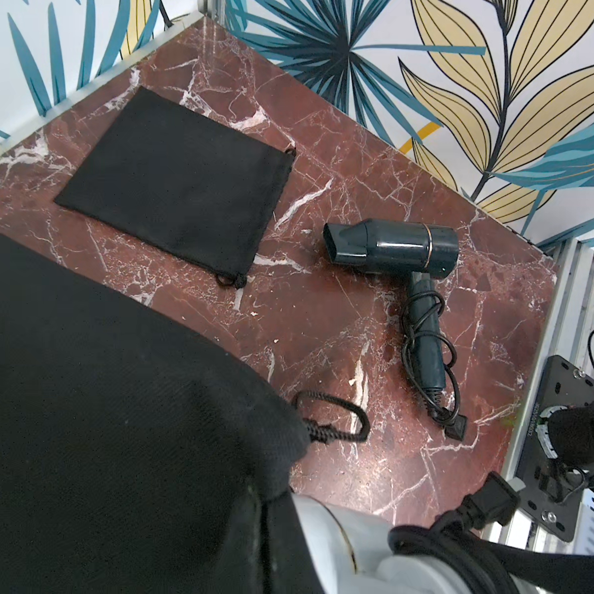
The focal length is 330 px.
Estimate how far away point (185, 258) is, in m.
0.41
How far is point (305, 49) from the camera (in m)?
0.58
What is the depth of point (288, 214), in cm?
46.4
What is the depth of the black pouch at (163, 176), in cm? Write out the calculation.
True size ≈ 24.5 cm
Edge pixels: (94, 147), (268, 221)
Size in the image = √((268 - 94)² + (221 - 147)²) = 189 px
Depth = focal length × true size / size in the image = 330 × 24.5 / 189 = 42.8 cm
